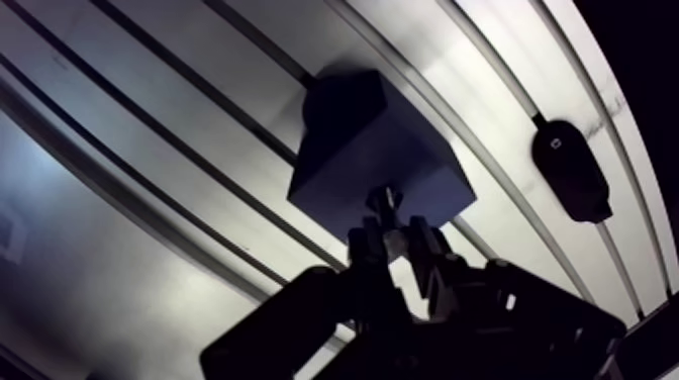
- From where the camera sits, does the dark blue block at (364, 141) lie nearer than the slotted desk at (100, 264)?
A) No
B) Yes
- B
- Is pixel (167, 63) or is pixel (468, 247) the farther one from the camera?
A) pixel (167, 63)
B) pixel (468, 247)
- B
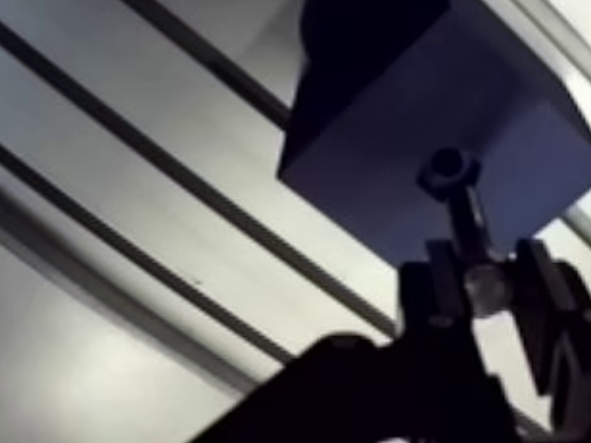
- From where the camera sits, does pixel (75, 298) lie nearer than the block at (401, 89)?
A) Yes
B) No
- B
- Is pixel (160, 367) or is pixel (102, 169) the farther one from the camera?
A) pixel (160, 367)
B) pixel (102, 169)
- A
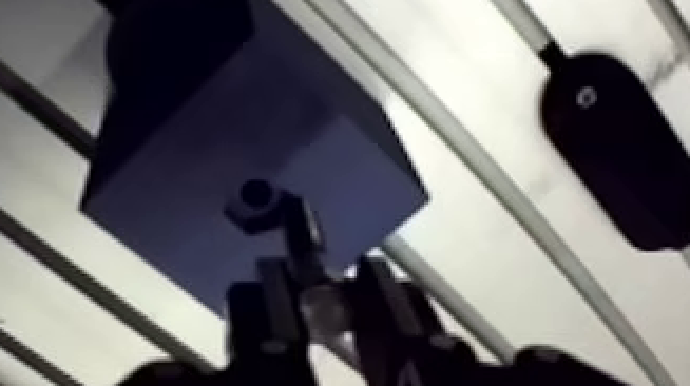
- From where the camera sits, does the blue block at (207, 91) lie nearer than pixel (496, 230)?
A) Yes
B) No
- A
- Is pixel (530, 304) or is pixel (482, 1) the farther one from the camera?
A) pixel (530, 304)
B) pixel (482, 1)
- A
